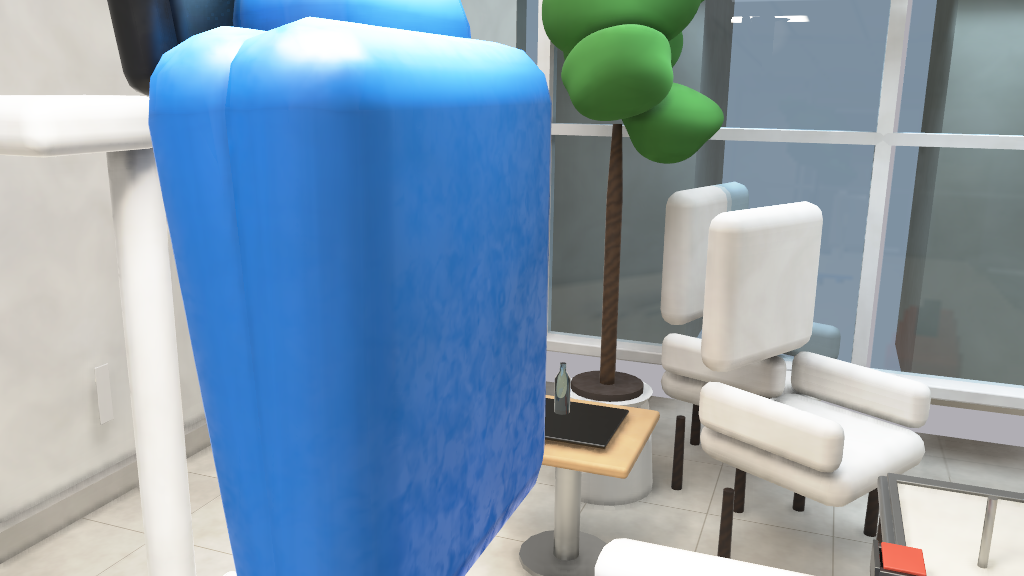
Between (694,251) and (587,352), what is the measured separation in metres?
0.768

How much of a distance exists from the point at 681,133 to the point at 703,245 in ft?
2.092

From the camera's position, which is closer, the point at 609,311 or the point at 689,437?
the point at 609,311

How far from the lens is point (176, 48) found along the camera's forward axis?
2.718ft

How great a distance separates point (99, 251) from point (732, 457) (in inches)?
104.83

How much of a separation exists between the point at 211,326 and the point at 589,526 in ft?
9.314

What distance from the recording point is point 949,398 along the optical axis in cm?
353.4

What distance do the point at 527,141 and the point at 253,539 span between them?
624 mm

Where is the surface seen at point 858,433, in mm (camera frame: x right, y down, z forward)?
(1262, 530, 3071)

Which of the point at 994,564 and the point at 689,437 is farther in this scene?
the point at 689,437

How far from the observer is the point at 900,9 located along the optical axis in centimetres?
336.2

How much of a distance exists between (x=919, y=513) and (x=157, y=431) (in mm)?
1696

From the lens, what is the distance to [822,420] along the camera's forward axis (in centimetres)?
275.1

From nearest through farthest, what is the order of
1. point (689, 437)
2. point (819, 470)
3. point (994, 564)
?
point (994, 564) < point (819, 470) < point (689, 437)

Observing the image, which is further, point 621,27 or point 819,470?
point 621,27

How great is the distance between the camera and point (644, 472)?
3671mm

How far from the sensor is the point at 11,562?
314.1 cm

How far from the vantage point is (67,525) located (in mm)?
3402

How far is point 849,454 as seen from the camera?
9.494 ft

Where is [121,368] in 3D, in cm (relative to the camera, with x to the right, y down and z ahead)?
(-169.9, 35.0, 366.9)

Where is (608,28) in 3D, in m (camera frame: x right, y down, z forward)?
(0.348, -0.937, 3.046)

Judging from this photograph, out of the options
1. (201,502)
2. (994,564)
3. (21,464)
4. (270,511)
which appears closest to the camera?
(270,511)

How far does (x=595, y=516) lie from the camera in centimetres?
352.7
